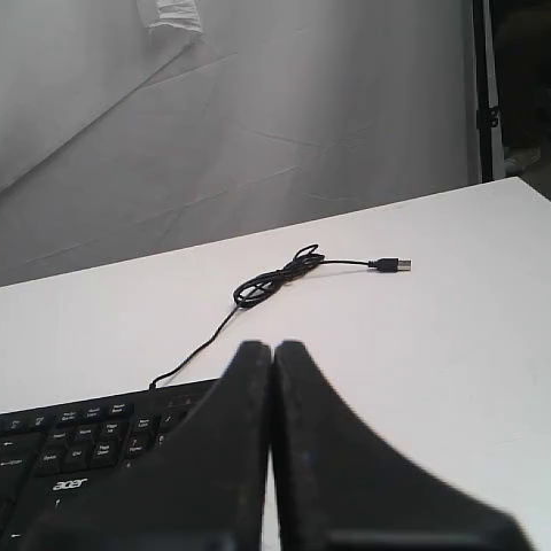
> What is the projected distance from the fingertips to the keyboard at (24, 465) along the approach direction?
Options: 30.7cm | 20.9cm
20.9cm
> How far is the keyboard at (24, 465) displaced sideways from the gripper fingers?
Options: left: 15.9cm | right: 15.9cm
left: 15.9cm
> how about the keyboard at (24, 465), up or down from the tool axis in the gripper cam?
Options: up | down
down
